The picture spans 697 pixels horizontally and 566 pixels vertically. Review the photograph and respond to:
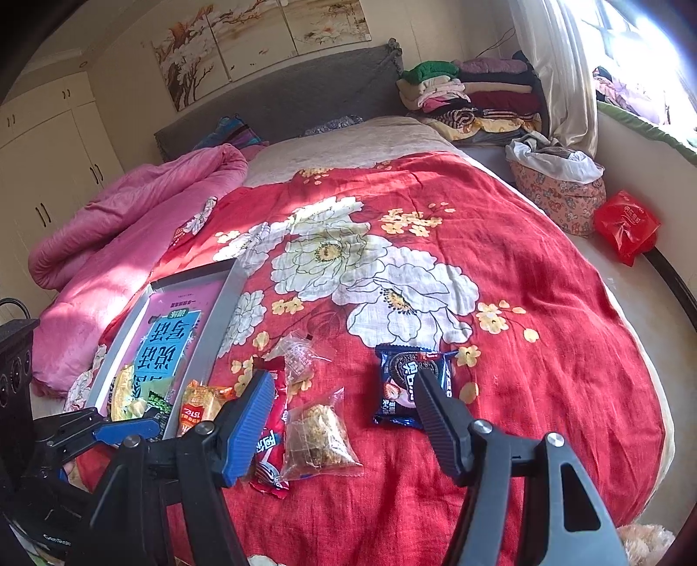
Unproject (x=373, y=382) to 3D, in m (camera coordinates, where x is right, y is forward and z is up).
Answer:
(0.023, 0.215, -0.065)

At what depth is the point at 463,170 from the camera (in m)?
0.449

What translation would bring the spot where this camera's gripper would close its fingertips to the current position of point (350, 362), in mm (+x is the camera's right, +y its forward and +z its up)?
(4, 101, -14)

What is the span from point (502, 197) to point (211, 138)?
83.52 inches

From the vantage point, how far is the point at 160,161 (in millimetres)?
1884

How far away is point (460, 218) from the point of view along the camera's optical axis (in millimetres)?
344

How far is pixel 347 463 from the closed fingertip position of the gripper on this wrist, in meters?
0.079

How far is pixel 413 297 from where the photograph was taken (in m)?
0.255

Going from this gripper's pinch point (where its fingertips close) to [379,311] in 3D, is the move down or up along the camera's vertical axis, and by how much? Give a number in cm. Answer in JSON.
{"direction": "up", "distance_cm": 3.0}

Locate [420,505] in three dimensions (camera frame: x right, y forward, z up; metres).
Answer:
(0.049, 0.134, -0.132)

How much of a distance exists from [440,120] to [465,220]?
1.288m

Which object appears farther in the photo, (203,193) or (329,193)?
(203,193)

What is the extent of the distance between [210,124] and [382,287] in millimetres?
2280

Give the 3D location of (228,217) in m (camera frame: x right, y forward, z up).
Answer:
(-0.283, 0.582, 0.211)

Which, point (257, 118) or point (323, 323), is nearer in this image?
point (323, 323)

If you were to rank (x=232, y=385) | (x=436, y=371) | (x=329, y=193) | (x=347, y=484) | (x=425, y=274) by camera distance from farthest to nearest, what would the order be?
1. (x=329, y=193)
2. (x=425, y=274)
3. (x=232, y=385)
4. (x=436, y=371)
5. (x=347, y=484)

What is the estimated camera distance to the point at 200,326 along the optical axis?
325mm

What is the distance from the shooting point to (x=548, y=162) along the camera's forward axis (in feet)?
2.682

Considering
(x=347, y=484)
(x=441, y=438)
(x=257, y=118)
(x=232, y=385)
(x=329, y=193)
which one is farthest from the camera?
(x=257, y=118)

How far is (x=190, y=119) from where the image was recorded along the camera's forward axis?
1566mm

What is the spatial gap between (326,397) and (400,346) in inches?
2.94

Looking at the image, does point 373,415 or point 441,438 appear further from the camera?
point 373,415

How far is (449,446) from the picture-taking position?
0.071 m

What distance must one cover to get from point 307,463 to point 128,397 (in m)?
0.265

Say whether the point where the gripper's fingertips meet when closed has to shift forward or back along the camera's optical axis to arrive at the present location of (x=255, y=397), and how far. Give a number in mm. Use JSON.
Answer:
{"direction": "back", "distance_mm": 35}

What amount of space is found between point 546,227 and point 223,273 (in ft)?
1.546

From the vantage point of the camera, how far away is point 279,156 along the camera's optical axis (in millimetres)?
1172
